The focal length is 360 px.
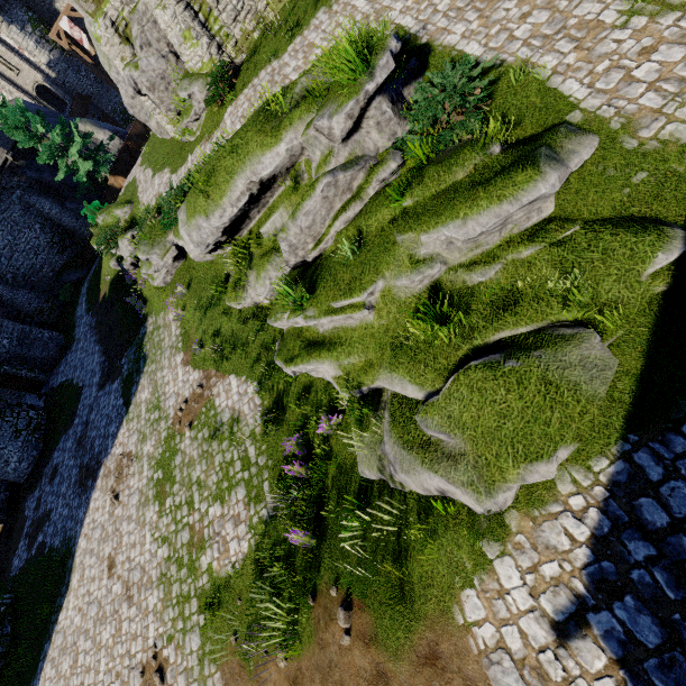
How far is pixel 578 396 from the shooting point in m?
4.77

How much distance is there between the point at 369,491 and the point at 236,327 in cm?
863

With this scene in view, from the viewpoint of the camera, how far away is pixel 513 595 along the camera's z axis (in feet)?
14.8

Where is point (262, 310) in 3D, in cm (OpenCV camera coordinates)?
(-299, -119, 1320)

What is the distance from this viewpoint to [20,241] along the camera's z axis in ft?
101

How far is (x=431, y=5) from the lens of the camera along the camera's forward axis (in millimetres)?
9189

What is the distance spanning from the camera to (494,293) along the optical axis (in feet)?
19.2

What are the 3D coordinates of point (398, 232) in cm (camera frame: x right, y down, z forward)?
(101, -203, 669)

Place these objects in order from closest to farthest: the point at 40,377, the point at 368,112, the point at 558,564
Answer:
1. the point at 558,564
2. the point at 368,112
3. the point at 40,377

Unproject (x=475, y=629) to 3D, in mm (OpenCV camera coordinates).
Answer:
(1725, 3740, 4670)

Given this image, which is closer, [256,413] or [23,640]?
[256,413]

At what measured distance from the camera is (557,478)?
468 centimetres

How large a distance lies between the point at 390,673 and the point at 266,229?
11.0 meters

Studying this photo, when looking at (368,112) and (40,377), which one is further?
(40,377)

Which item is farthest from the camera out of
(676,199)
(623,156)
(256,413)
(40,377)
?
(40,377)

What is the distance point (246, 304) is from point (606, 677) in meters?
12.6

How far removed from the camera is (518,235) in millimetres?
5954

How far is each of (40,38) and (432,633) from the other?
194ft

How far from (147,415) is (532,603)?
15.6 meters

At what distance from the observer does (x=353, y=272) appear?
24.0ft

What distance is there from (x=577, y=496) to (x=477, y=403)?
5.20 ft

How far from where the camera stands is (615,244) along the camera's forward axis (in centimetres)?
506

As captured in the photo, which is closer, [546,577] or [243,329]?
[546,577]
